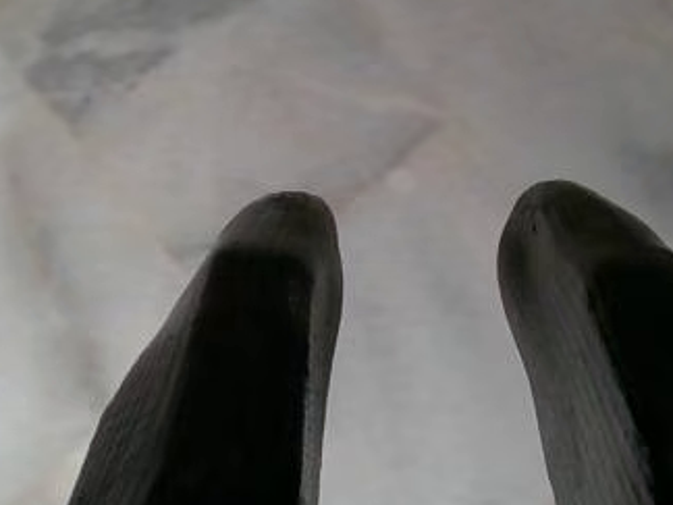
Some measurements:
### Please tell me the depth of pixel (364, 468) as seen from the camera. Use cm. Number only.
66.8

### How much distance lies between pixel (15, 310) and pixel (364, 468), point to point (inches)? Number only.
13.3

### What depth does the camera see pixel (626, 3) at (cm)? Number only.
66.0

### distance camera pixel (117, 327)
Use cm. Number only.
73.1

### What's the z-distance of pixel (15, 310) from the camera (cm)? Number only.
76.4

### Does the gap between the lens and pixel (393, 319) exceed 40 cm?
yes

